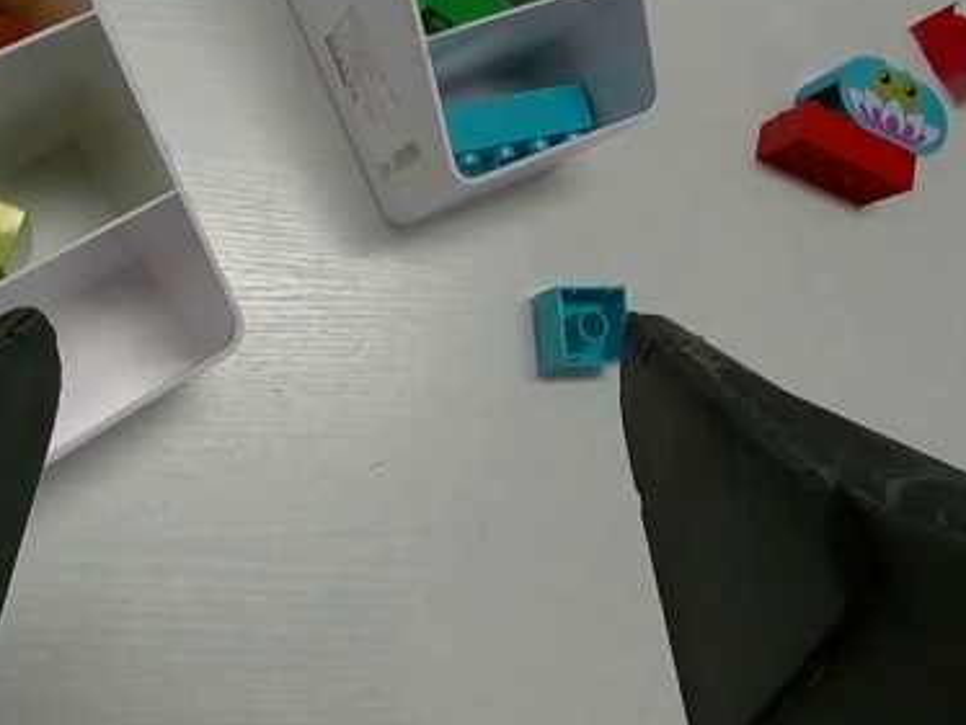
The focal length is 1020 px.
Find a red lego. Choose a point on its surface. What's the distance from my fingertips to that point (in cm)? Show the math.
Where the fingertips would meet: at (334, 335), depth ~ 14.9 cm
Red lego: at (812, 140), depth ~ 45.1 cm
Ahead = object depth - fingertip depth = 45.1 - 14.9 = 30.2 cm
Right of the fingertips ~ 20.2 cm
Down from the fingertips ~ -5.3 cm
Distance = sqrt(ahead**2 + right**2 + down**2) = sqrt(30.2**2 + 20.2**2 + (-5.3)**2) = 36.7 cm
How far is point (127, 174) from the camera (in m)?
0.34
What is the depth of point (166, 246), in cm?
33.4
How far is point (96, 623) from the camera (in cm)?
34.2
